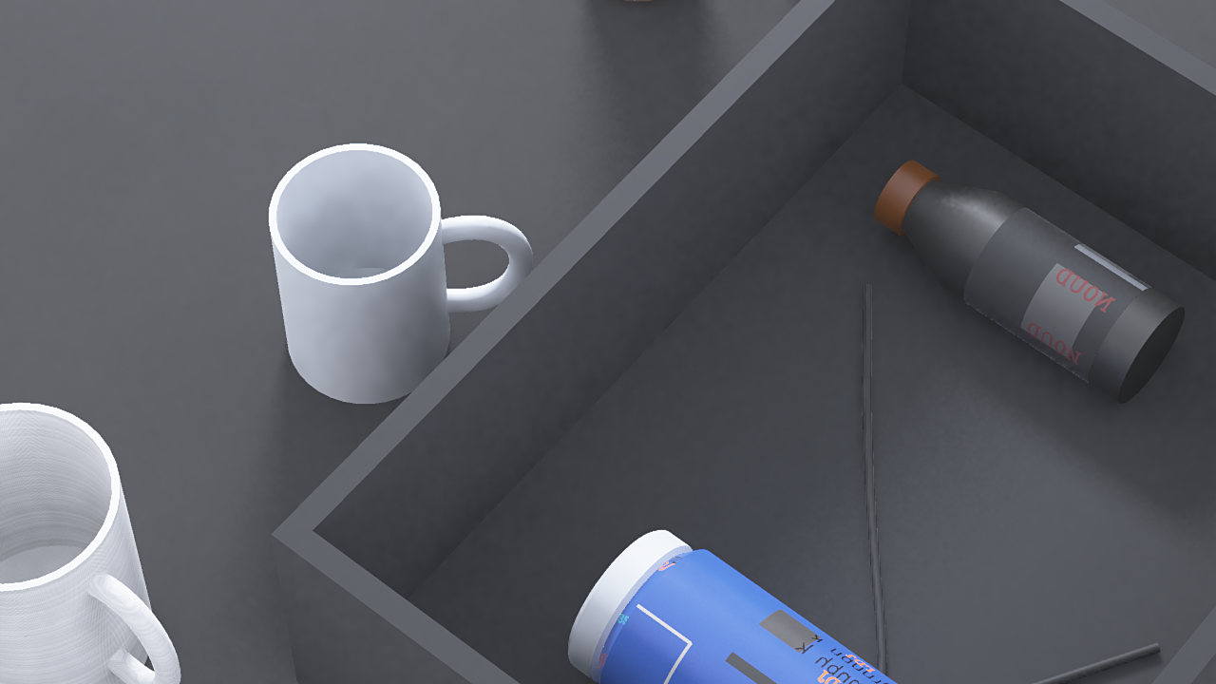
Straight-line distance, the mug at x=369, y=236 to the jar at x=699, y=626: 26 cm.
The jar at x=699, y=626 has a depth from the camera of 134 cm.
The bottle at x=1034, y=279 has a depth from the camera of 146 cm.
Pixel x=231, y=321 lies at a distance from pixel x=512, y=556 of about 17 cm.
